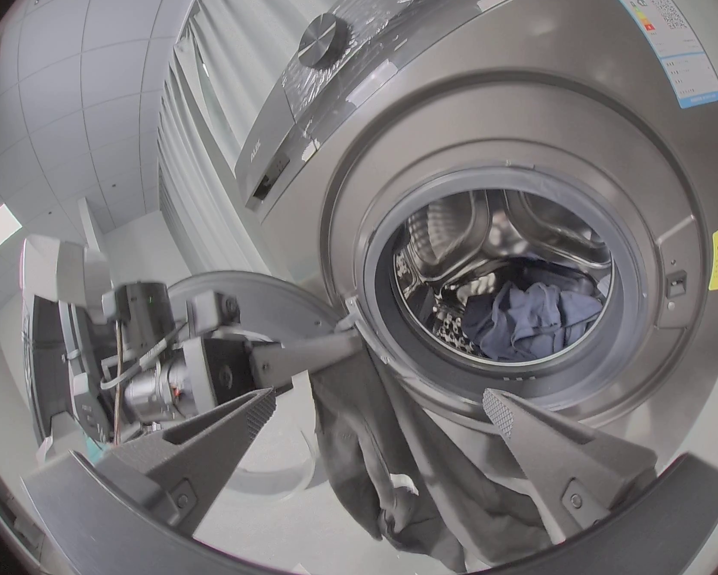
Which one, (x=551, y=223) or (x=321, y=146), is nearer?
(x=321, y=146)

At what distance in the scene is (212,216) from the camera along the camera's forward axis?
4.790 ft

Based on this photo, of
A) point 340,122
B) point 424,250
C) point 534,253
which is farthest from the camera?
point 424,250

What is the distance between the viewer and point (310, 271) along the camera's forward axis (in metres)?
0.352

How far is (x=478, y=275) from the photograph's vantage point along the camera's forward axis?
489 millimetres

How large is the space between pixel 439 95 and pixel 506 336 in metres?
0.389

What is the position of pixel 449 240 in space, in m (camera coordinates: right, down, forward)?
(0.212, -0.110, 0.492)

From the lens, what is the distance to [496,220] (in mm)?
385

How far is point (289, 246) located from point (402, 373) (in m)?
0.282

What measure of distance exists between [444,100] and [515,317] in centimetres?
38.6

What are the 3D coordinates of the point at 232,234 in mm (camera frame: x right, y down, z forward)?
(-844, -344, 1363)

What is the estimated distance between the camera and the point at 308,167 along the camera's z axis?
240mm

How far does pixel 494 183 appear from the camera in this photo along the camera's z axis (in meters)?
0.144

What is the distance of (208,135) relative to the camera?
108.8 cm

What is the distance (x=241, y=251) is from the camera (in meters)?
1.399

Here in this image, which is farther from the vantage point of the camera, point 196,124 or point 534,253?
point 196,124

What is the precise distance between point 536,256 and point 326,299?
0.420 meters

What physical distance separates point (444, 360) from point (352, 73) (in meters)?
0.401

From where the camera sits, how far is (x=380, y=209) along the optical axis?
9.02 inches

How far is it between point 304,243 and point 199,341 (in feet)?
0.778

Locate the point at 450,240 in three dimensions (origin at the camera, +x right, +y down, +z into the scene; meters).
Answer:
(0.213, -0.108, 0.491)

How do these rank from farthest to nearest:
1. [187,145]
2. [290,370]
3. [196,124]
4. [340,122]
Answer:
[187,145] → [196,124] → [340,122] → [290,370]

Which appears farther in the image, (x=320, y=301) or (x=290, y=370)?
(x=320, y=301)
